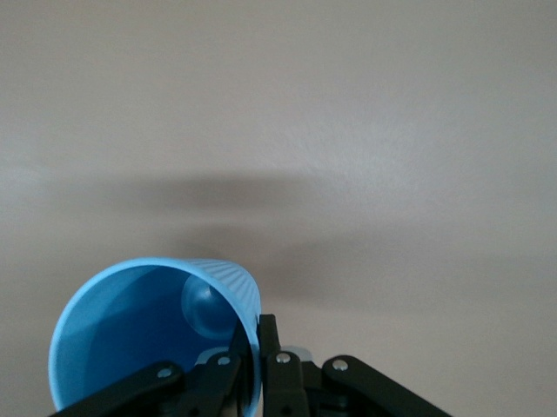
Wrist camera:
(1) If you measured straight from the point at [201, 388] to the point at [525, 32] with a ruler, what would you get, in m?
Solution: approximately 0.35 m
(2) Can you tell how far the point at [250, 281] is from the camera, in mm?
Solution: approximately 281 mm
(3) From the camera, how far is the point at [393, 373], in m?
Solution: approximately 0.31 m
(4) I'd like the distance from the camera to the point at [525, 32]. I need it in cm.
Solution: approximately 28 cm
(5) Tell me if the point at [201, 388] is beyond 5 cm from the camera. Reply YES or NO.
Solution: YES
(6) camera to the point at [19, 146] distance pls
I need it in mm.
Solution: approximately 297 mm
